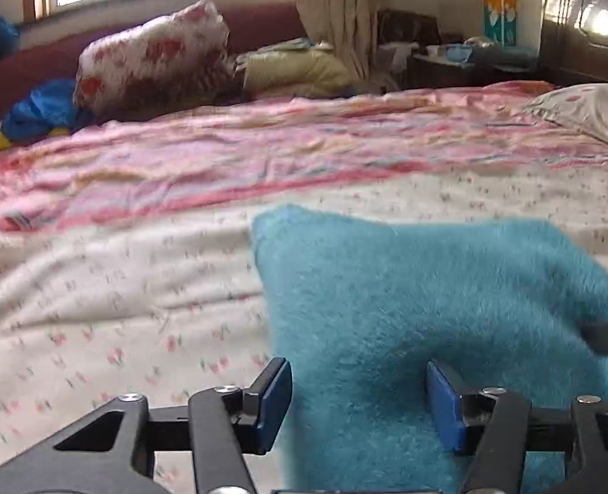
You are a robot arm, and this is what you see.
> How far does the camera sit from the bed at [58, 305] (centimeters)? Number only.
33.7
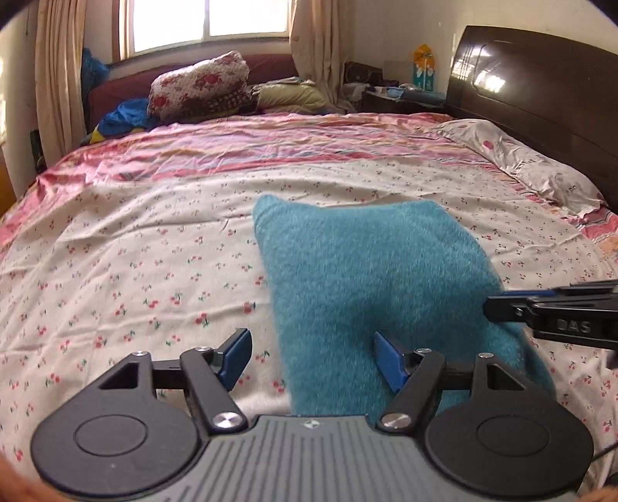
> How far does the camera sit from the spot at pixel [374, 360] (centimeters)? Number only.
14.3
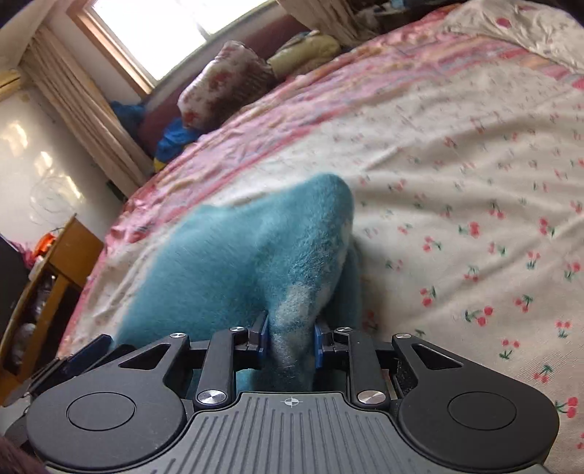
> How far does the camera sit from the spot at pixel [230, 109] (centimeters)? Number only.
136.3
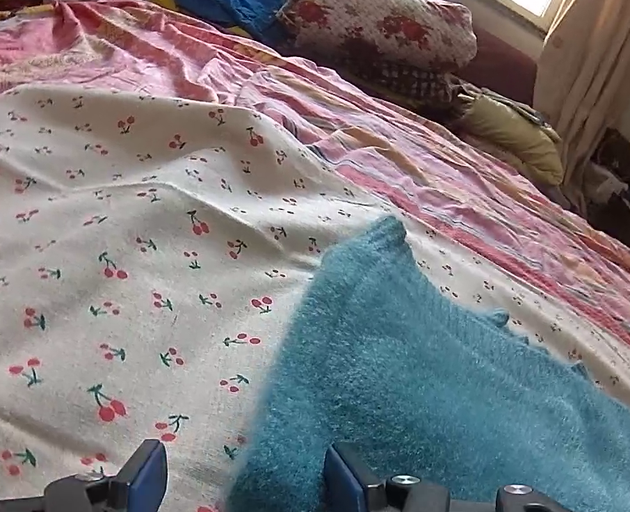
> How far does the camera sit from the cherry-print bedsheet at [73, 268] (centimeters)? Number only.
23.5
